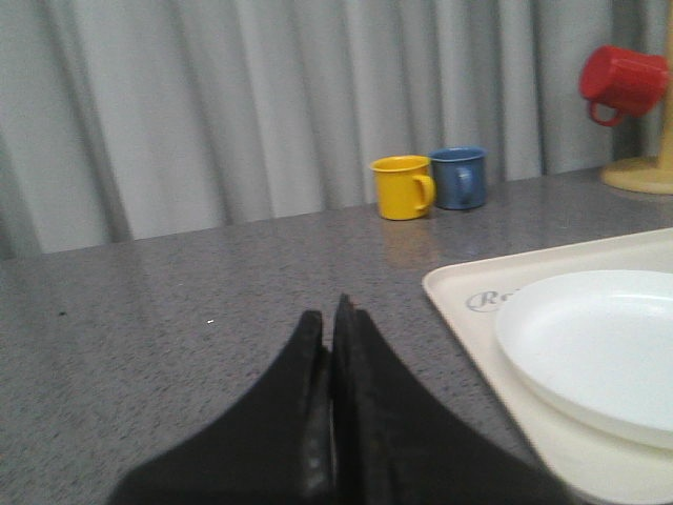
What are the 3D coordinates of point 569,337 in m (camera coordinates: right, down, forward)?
(0.160, 0.074, 0.358)

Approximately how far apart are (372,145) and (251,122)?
16.7 cm

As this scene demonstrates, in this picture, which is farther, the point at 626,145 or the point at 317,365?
the point at 626,145

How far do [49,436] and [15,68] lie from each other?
18.76 inches

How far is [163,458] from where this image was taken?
61mm

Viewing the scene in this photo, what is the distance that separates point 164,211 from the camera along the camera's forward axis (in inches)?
28.00

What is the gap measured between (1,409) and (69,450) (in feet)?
0.303

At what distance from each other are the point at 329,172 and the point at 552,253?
34.7 centimetres

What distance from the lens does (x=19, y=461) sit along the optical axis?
317 millimetres

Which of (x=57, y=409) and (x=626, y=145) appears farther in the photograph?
(x=626, y=145)

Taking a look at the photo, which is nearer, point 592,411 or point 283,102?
point 592,411

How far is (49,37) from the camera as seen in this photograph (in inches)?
24.75

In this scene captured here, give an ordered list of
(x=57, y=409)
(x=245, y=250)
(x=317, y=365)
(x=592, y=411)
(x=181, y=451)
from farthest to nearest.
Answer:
(x=245, y=250)
(x=57, y=409)
(x=592, y=411)
(x=317, y=365)
(x=181, y=451)

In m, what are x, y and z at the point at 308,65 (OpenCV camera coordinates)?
(-0.038, -0.216, 0.682)

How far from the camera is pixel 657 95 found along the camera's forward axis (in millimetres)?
600

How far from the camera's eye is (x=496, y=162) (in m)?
0.761

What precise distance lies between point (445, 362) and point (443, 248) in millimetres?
209

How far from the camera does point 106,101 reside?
64.7 cm

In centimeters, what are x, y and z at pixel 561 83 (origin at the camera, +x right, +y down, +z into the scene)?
(31.3, -20.4, 72.7)

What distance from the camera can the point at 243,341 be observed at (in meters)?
0.419

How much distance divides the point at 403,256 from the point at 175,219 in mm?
344

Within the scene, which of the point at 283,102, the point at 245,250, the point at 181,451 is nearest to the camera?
the point at 181,451

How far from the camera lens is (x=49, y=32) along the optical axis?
0.628 meters
